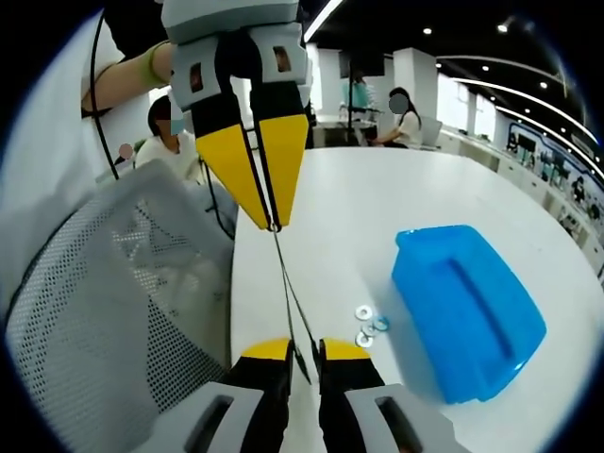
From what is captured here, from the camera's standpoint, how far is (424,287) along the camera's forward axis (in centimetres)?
14.0

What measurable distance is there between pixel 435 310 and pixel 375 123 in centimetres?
238.4

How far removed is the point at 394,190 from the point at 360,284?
269 millimetres

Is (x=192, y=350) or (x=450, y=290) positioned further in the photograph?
(x=450, y=290)

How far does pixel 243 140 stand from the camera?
0.07 m

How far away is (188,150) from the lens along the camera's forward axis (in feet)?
2.66

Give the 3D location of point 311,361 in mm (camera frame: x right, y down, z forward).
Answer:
(6, 95, 139)

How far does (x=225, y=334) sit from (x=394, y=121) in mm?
2448

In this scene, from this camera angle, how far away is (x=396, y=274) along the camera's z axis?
0.619ft

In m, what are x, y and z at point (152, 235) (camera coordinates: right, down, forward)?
(-0.158, -0.007, 0.162)

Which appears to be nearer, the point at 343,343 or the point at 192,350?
the point at 343,343

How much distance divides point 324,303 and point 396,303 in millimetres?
73

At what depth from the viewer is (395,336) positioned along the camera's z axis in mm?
148

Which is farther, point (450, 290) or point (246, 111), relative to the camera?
point (246, 111)

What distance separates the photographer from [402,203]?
332mm

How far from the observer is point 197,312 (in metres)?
0.17

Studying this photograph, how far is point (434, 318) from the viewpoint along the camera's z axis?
124 millimetres
